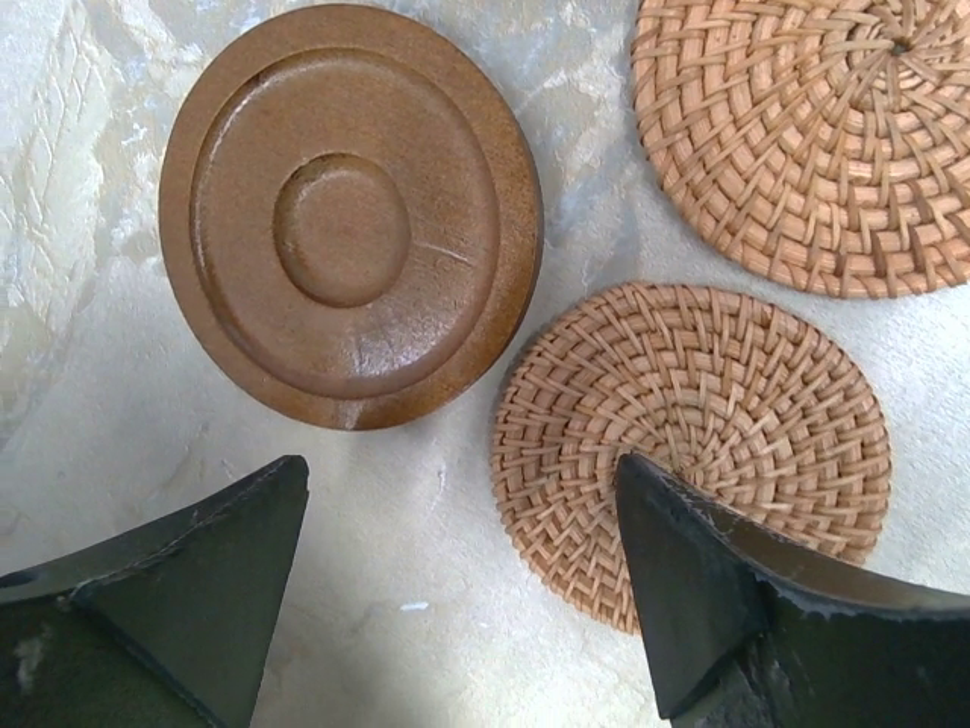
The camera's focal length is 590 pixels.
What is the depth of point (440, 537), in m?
0.178
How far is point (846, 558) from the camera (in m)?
0.146
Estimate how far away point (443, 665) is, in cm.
18.7
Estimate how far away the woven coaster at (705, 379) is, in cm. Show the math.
Actual span ~ 9.7 cm
Edge pixels: (497, 497), (867, 386)
Apparent span = sqrt((867 - 497)**2 + (497 - 386)**2) = 386 px
Distance = focal length * actual span / apparent span = 590 * 9.7 / 386 = 14.8 cm
